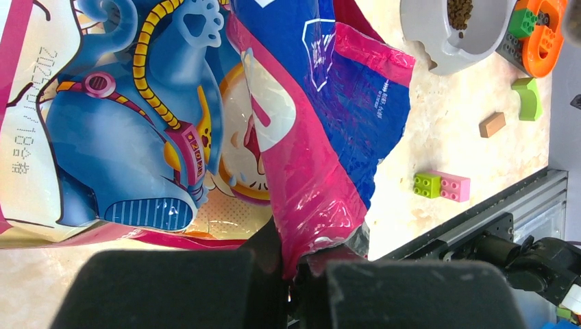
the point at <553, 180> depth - 0.64 m
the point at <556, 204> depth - 0.66 m
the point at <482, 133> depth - 0.50 m
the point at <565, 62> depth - 0.59 m
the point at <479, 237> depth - 0.54 m
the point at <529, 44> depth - 0.48 m
